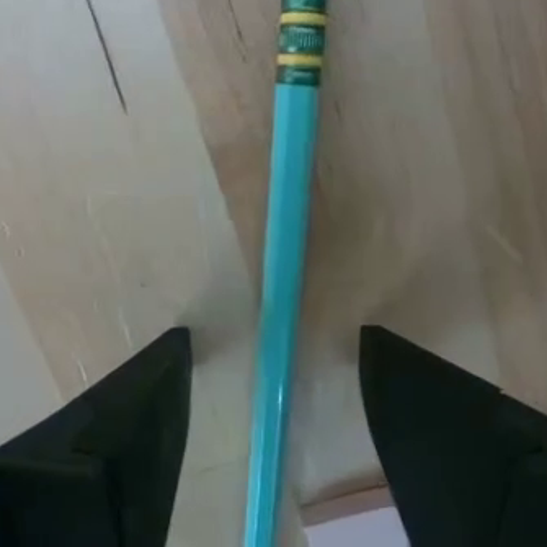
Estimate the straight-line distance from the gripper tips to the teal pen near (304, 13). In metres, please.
About 0.063 metres
